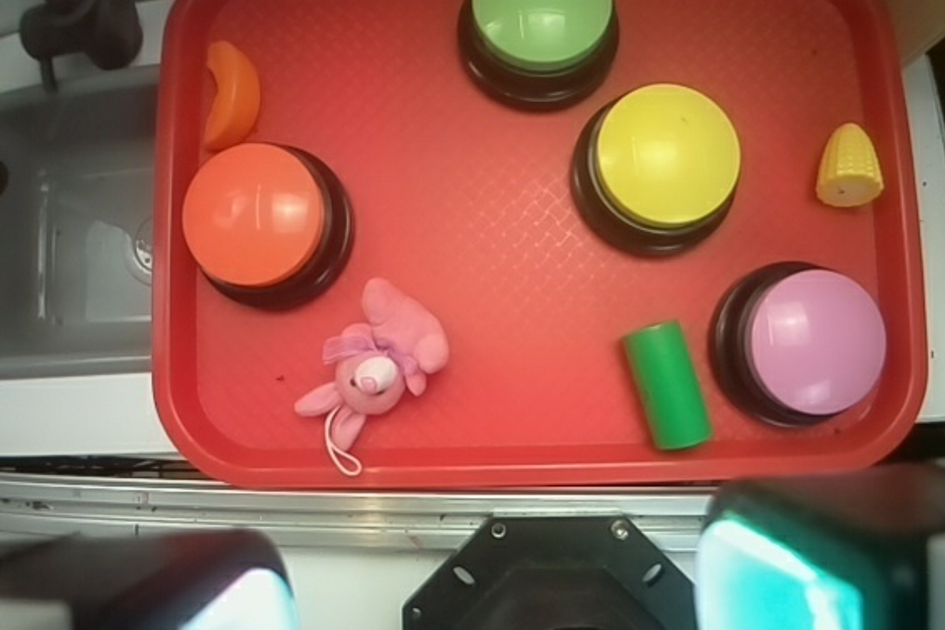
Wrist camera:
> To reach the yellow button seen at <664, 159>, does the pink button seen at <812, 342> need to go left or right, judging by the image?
left
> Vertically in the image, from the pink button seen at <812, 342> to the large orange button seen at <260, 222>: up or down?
up
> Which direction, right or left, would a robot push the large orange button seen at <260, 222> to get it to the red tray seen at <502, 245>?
right
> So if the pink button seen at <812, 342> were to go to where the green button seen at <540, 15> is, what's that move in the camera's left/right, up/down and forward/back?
left 135 millimeters; up 171 millimeters; forward 9 millimeters
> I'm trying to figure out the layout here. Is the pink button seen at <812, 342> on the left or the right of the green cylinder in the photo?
right
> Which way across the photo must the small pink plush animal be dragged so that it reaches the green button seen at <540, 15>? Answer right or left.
right
